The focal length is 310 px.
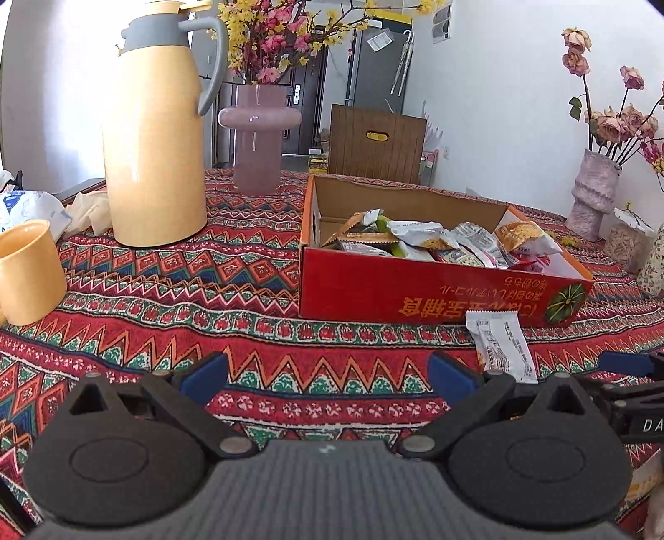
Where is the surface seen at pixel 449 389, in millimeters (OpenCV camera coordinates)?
(46, 46, 108)

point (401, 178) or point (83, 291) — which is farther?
point (401, 178)

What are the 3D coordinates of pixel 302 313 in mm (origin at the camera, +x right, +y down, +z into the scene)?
(-25, 37, 265)

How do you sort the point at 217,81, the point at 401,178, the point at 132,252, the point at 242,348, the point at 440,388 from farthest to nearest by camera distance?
the point at 401,178 → the point at 132,252 → the point at 217,81 → the point at 242,348 → the point at 440,388

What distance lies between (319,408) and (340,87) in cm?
463.3

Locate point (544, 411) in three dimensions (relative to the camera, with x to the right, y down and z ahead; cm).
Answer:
(5.6, 3.6, 6.1)

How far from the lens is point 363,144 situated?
1.198 metres

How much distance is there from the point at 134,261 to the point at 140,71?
0.725 ft

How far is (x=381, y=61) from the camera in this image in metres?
2.549

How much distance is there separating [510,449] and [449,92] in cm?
229.3

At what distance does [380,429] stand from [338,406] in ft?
0.107

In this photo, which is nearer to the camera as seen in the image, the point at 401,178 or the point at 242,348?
the point at 242,348

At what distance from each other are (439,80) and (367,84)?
0.976 m

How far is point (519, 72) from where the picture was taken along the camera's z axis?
40.99 inches

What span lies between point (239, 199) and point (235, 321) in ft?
1.032

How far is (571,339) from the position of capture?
27.5cm

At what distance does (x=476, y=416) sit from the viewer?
0.067 meters

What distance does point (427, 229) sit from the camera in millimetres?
324

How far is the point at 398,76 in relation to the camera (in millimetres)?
2628

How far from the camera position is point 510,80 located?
1.122 meters

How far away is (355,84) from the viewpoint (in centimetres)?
268.8

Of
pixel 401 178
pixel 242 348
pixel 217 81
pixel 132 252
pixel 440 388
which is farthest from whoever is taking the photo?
pixel 401 178

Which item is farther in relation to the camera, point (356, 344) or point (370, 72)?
point (370, 72)
